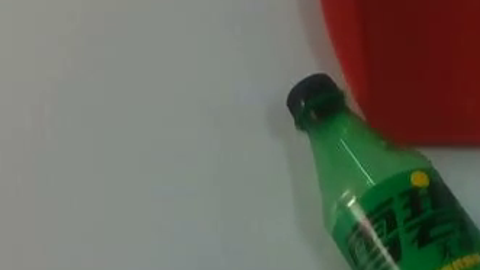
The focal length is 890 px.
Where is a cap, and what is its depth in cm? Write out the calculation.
Location: (316, 96)
Edges: (290, 110), (337, 87)
Size in the image = sqrt((337 - 290)**2 + (110 - 87)**2) = 52 px
Physical size ~ 2.7 cm
Distance = focal length * physical size / size in the image = 890 * 2.7 / 52 = 46.2 cm
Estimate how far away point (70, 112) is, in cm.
50.1
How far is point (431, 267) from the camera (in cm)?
39.9
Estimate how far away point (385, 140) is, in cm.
45.7
